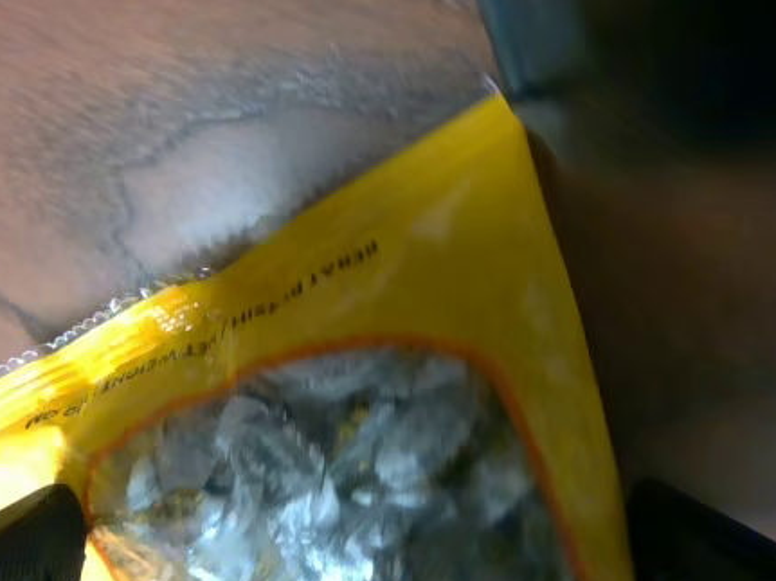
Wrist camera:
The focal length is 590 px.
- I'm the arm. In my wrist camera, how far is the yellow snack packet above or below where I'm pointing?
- 0.019 m up
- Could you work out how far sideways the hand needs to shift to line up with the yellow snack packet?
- 0.005 m left
